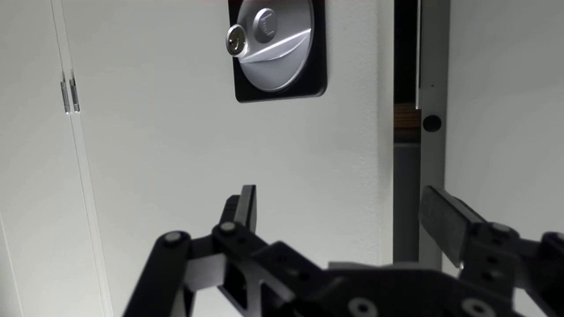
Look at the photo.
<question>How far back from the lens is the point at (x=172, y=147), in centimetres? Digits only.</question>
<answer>45.6</answer>
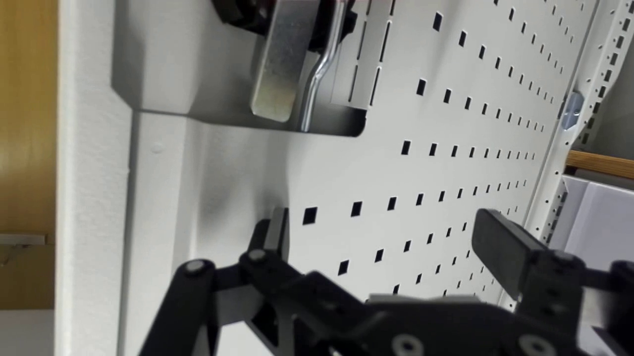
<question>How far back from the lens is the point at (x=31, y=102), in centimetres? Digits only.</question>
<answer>207.7</answer>
